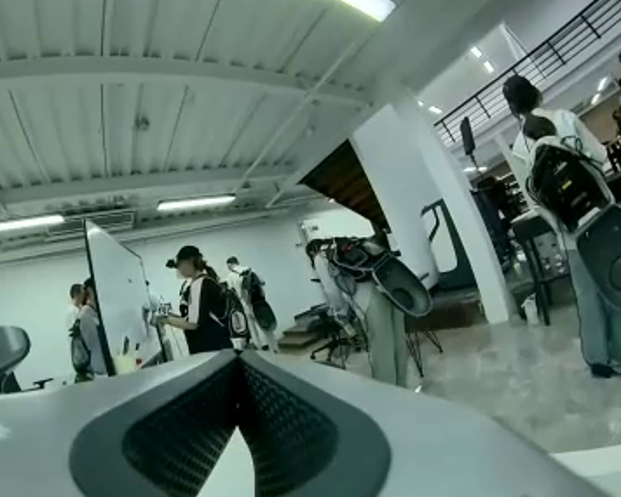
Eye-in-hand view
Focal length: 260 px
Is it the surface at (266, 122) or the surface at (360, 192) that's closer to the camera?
That would be the surface at (266, 122).

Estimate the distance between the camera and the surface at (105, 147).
Close to 1.94 metres.

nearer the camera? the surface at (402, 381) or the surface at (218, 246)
The surface at (402, 381).

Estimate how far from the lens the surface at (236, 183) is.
Somewhere near 3.57 metres.

